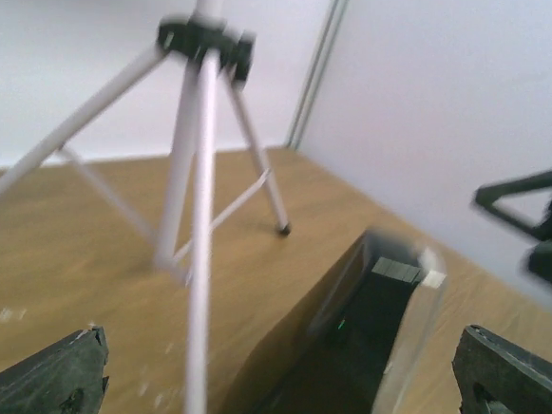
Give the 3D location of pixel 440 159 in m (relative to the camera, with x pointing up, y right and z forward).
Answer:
(0.092, 0.317, 0.719)

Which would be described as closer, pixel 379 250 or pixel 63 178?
pixel 379 250

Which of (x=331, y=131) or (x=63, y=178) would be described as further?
(x=331, y=131)

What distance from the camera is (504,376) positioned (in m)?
0.073

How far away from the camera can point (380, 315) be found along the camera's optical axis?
193mm

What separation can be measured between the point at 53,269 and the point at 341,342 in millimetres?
314

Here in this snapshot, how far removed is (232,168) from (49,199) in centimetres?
32.3

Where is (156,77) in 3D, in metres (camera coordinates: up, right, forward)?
(0.210, -0.194, 0.606)

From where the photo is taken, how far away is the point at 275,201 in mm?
475

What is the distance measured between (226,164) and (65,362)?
2.140ft

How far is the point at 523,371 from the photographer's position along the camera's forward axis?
6.7 centimetres

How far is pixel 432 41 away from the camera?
698 millimetres

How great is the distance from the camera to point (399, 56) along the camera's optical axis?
0.745 metres

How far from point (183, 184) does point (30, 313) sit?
17.7 centimetres

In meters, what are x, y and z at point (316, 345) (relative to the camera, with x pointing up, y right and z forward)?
(-0.077, 0.023, 0.204)

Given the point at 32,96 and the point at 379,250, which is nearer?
the point at 379,250

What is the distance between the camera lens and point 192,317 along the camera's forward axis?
234mm

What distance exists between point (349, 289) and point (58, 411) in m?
0.144

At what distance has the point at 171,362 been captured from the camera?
0.323 meters

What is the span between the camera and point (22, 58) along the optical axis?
0.467 meters

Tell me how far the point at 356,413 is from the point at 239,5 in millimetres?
652

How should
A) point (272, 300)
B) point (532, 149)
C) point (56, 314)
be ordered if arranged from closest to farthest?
point (56, 314) < point (272, 300) < point (532, 149)

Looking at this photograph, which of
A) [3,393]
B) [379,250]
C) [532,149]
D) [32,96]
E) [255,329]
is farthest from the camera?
[532,149]
